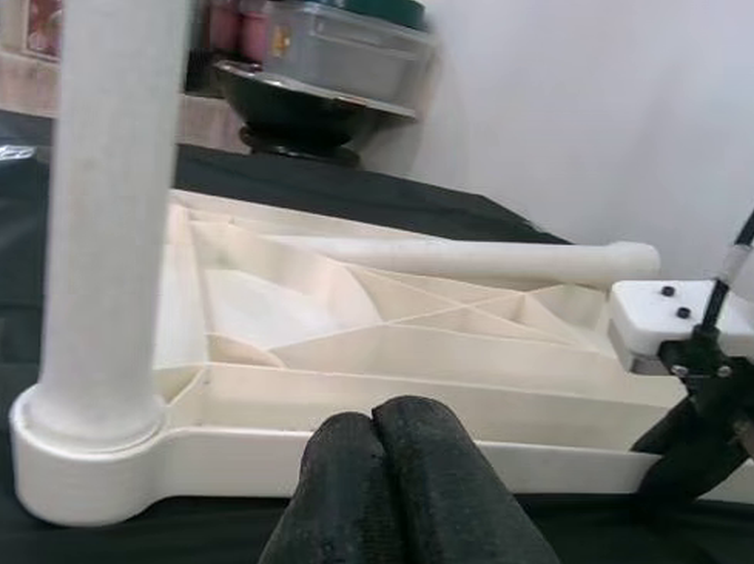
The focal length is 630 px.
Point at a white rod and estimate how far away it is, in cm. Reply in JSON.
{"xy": [94, 402], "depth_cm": 20.5}
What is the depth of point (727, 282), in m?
0.25
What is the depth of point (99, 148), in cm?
17.3
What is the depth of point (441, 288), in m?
0.45
